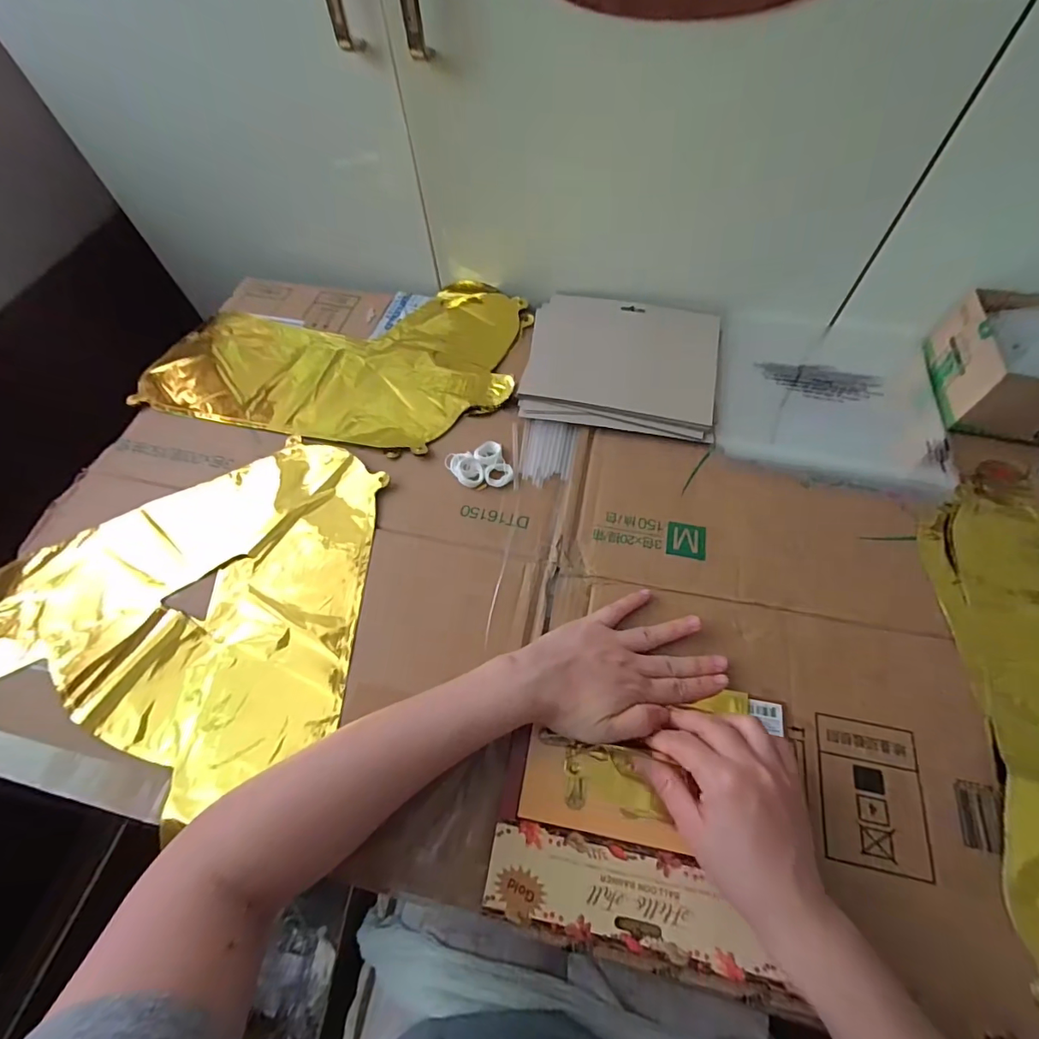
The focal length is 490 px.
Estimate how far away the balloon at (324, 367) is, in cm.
55.5
